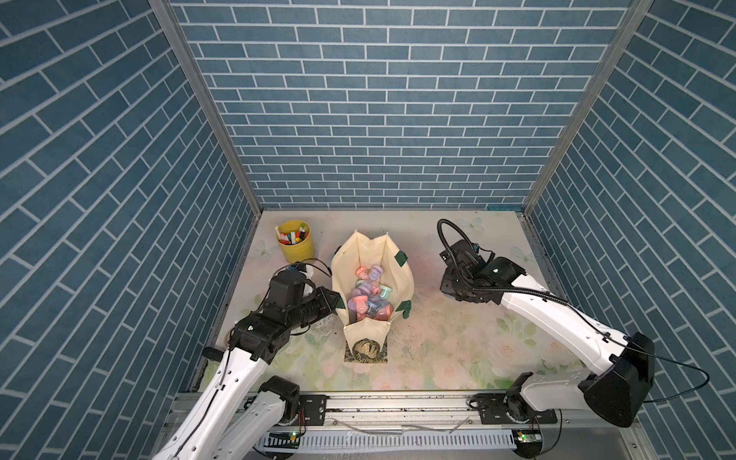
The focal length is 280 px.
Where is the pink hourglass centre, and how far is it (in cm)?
(361, 271), 97.1 cm
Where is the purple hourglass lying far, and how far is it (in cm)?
(374, 271), 95.0 cm
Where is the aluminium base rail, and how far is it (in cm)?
(360, 425), 73.6 cm
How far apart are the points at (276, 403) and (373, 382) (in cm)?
27.9
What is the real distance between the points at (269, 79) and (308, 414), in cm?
96.0
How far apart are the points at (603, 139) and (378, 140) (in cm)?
70.1
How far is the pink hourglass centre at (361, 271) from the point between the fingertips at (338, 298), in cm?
23.3
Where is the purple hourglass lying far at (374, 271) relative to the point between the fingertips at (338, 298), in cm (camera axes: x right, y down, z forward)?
9.1, -4.7, 20.3
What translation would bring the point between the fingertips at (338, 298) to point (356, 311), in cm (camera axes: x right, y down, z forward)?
4.1, 5.2, 6.8
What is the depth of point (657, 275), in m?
0.683
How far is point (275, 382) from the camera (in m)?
0.675
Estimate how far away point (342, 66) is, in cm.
82.6
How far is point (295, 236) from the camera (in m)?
0.954
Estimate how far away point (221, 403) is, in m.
0.431
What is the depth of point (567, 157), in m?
1.016
